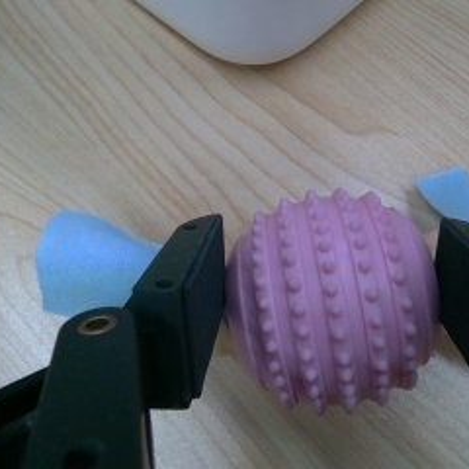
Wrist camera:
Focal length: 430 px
[INFO] which farther the wooden table located at [28, 118] vs the pink studded ball located at [331, 298]: the wooden table
[INFO] breadth of the pink studded ball located at [331, 298]: 4.5 centimetres
